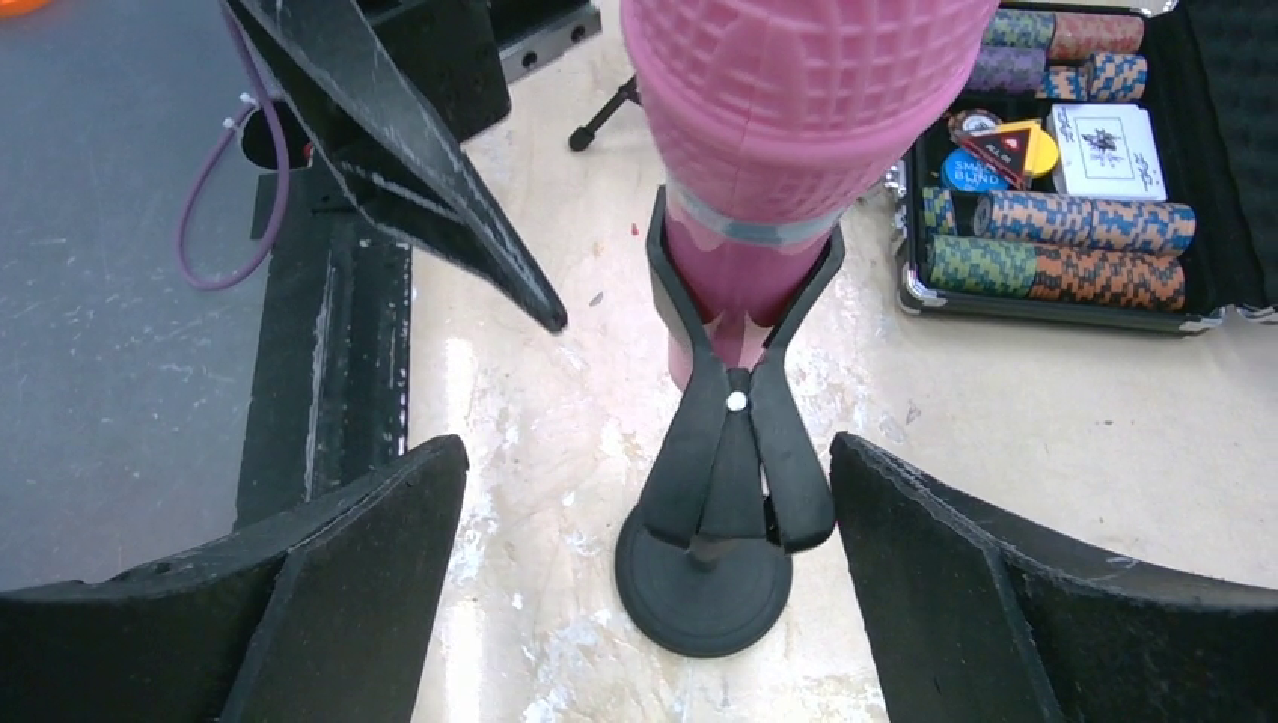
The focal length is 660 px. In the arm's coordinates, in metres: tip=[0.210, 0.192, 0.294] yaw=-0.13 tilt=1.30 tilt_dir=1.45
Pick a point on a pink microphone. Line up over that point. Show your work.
Pink microphone: pixel (796, 89)
Spot straight below the gripper: (642, 486)
Error right in the picture: about 0.023 m
Error up in the picture: about 0.020 m
Picture right, in the arm's axes = (cos(yaw), sin(yaw)) = (cos(-0.13), sin(-0.13)) = (0.992, -0.130)
Picture up, in the arm's axes = (-sin(yaw), cos(yaw)) = (0.130, 0.992)
Move = error right * picture right + error up * picture up = 0.023 * (0.992, -0.130) + 0.020 * (0.130, 0.992) = (0.025, 0.017) m
New position = tip + move = (0.210, 0.192) + (0.025, 0.017) = (0.235, 0.209) m
Length of the move = sqrt(0.025^2 + 0.017^2) = 0.030 m
Lined up to begin with (within 0.02 m)? 0.030 >= 0.02, so no
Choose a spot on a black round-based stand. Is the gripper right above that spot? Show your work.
Black round-based stand: pixel (703, 603)
Spot straight below the gripper: (642, 486)
Error right in the picture: about 0.024 m
Error up in the picture: about 0.012 m, ignoring height (the point only appears below the landing spot because of the viewpoint)
Picture right, in the arm's axes = (cos(yaw), sin(yaw)) = (cos(-0.13), sin(-0.13)) = (0.992, -0.130)
Picture up, in the arm's axes = (-sin(yaw), cos(yaw)) = (0.130, 0.992)
Move = error right * picture right + error up * picture up = 0.024 * (0.992, -0.130) + 0.012 * (0.130, 0.992) = (0.025, 0.009) m
New position = tip + move = (0.210, 0.192) + (0.025, 0.009) = (0.235, 0.201) m
Length of the move = sqrt(0.025^2 + 0.009^2) = 0.027 m
Lined up (within 0.02 m)? 0.027 >= 0.02, so no
